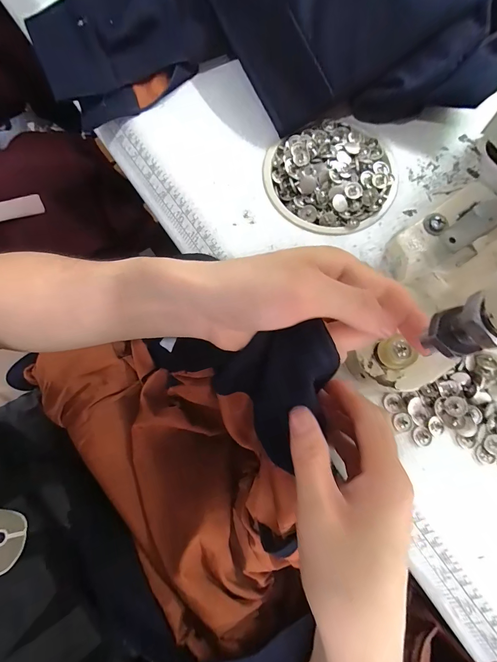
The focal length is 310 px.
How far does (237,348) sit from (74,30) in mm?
332

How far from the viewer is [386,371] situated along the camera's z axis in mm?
221

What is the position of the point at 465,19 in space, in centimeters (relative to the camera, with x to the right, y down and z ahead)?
(16.6, -23.8, 23.8)

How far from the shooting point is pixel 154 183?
295 mm

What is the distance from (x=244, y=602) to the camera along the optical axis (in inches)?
13.12

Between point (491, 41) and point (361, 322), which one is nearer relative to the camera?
point (361, 322)

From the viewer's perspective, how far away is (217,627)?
30.8cm

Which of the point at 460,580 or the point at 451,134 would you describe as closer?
the point at 460,580

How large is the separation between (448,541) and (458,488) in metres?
0.037

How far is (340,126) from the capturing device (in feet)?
0.949

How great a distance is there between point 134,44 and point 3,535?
0.454 m

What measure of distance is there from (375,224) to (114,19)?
0.300 m

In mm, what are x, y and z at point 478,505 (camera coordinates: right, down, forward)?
(168, 127, 228)

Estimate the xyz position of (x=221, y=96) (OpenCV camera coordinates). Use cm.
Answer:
(-2.8, -24.5, 32.5)

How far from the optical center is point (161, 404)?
1.126ft

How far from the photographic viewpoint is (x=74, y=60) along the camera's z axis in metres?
0.282

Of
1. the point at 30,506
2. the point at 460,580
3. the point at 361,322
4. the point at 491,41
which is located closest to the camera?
the point at 361,322

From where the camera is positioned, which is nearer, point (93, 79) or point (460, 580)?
point (460, 580)

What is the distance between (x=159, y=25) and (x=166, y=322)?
28.5 centimetres

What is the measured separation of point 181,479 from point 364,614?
247 millimetres

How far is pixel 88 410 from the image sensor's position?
33.8 centimetres

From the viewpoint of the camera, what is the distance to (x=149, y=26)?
0.284 metres

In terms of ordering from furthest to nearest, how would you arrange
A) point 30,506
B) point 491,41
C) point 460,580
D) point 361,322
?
point 30,506, point 491,41, point 460,580, point 361,322
